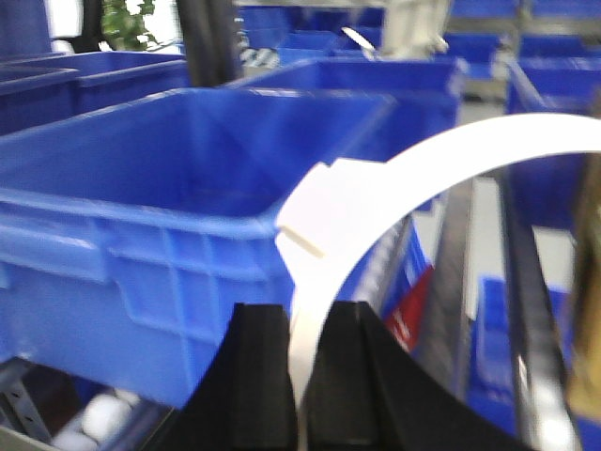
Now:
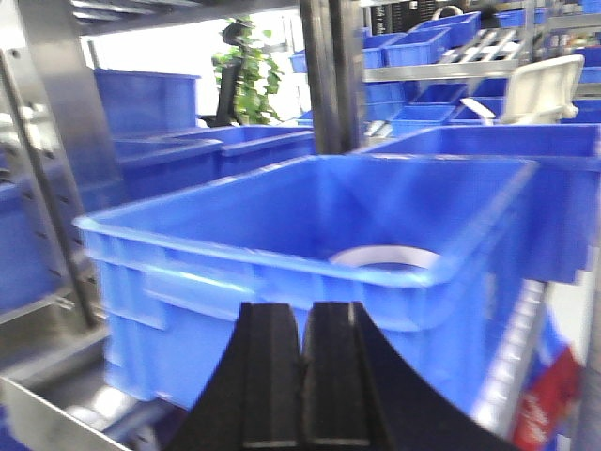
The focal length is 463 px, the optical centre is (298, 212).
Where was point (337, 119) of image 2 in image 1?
[211, 48]
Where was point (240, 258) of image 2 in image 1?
[81, 212]
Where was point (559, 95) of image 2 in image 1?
[430, 28]
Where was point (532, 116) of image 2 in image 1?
[406, 48]
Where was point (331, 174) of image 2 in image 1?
[202, 109]
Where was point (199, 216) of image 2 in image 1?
[47, 160]
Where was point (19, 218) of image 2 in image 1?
out of view
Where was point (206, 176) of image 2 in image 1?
[61, 110]
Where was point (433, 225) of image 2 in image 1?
[305, 162]
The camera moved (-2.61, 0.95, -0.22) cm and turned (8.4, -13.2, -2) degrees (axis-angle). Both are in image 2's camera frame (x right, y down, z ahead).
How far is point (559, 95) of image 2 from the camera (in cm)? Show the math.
Same point in image 1: (430, 28)
Lens distortion: small
With the camera's turn undone = (430, 28) rotated by (-8.4, 13.2, 2) degrees = (552, 96)
Parallax in x = 552 - 559 = -7 px, too small to triangulate
Depth: about 213.6 cm
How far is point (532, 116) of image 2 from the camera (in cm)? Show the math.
Same point in image 1: (406, 48)
Lens distortion: small
With the camera's turn undone = (406, 48) rotated by (-8.4, 13.2, 2) degrees = (525, 117)
Parallax in x = 525 - 532 = -7 px, too small to triangulate
Depth: about 215.0 cm
